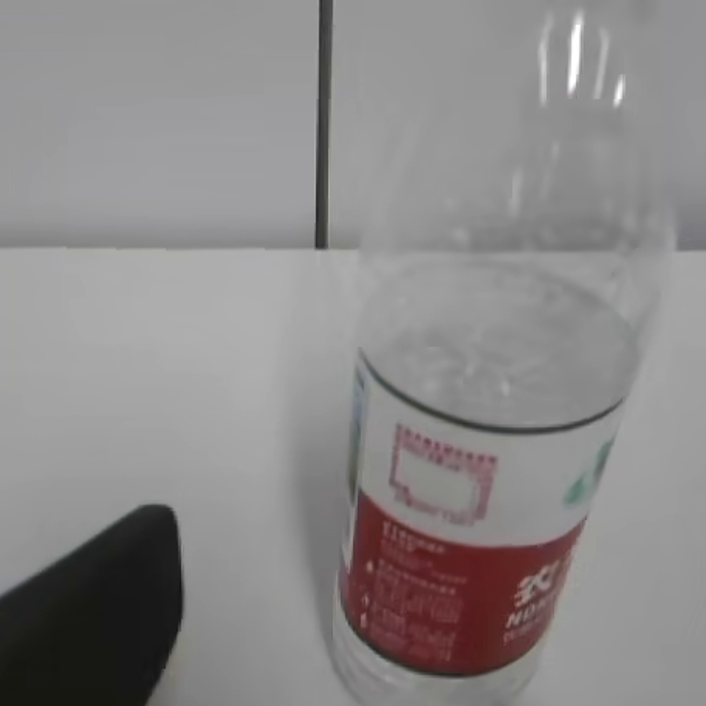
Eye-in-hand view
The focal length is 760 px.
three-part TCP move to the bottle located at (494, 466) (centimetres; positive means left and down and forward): -0.3, -0.1, 3.1
